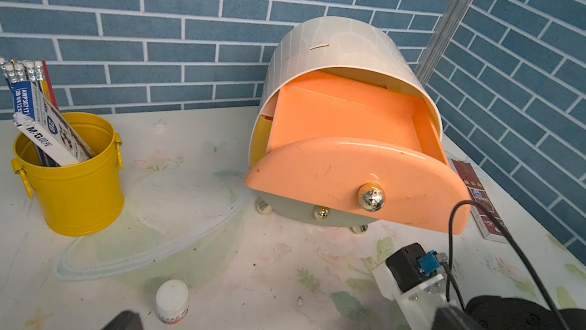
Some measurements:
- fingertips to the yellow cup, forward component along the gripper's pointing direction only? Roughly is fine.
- ~22 centimeters
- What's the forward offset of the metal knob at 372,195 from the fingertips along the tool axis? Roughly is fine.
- ~15 centimeters
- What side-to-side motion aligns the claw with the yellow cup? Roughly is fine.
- left: 24 centimeters
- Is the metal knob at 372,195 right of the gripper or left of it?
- right
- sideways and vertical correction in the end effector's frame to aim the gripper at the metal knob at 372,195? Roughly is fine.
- right: 7 centimeters, down: 7 centimeters
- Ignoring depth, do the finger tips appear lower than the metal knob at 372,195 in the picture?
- yes
